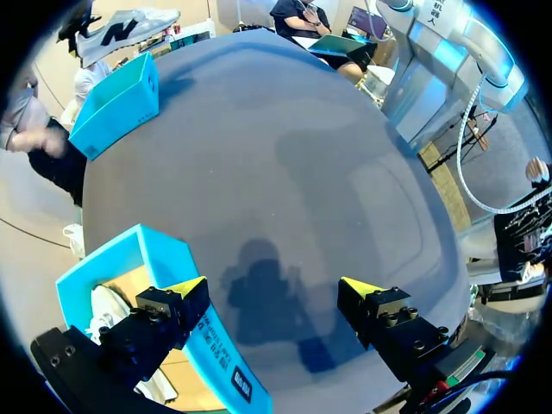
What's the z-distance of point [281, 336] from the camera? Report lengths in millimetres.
265 millimetres
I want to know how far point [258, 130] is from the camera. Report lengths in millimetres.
395 millimetres
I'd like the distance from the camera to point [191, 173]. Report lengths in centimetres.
35.3 centimetres
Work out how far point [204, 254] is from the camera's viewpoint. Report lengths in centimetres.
30.5 centimetres
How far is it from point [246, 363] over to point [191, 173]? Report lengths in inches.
15.5 inches
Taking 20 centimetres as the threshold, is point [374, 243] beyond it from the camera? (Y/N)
Y
